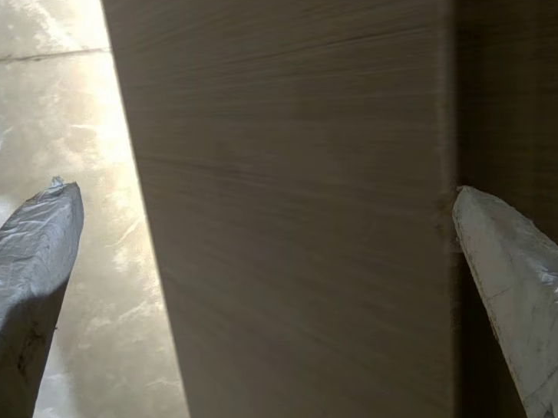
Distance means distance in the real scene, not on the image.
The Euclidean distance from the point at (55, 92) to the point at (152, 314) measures 267mm.
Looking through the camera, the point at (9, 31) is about 445mm away.
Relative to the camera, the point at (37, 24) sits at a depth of 460mm.
